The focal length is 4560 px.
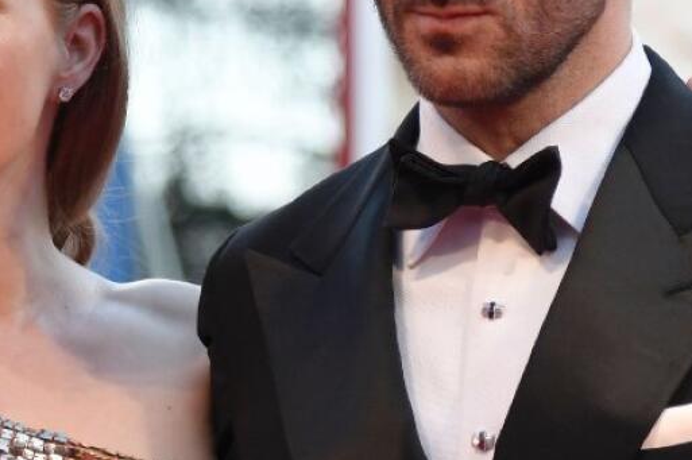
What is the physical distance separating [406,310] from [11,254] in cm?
122

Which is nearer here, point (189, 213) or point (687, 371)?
point (687, 371)

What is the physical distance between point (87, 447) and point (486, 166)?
1.12 meters

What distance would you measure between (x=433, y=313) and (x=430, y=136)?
0.27 metres

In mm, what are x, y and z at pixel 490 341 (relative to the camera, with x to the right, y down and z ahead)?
(158, 123, 5029)

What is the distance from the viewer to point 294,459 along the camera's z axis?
5.16 metres

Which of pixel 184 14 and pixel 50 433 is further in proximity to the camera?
pixel 184 14

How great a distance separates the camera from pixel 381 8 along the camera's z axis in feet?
16.5

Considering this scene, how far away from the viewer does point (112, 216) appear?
728 cm

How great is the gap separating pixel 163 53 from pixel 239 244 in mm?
32293

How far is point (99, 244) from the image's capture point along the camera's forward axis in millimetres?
6825

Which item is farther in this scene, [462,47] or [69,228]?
[69,228]

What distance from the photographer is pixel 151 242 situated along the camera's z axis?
2498 cm

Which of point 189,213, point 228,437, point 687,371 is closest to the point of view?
point 687,371

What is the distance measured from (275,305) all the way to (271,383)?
0.40 feet

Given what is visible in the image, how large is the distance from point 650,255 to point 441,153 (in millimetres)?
452

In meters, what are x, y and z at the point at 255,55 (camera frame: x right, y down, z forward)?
(-0.76, -1.46, 38.29)

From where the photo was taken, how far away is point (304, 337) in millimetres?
5322

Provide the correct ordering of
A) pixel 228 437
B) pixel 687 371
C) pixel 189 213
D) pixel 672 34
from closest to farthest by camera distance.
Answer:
pixel 687 371
pixel 228 437
pixel 672 34
pixel 189 213

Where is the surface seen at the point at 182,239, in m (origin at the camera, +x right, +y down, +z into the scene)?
(-1.29, 0.08, 36.05)

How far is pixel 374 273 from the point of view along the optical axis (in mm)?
5277

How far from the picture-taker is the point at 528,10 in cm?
485

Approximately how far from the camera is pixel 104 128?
6.60 meters
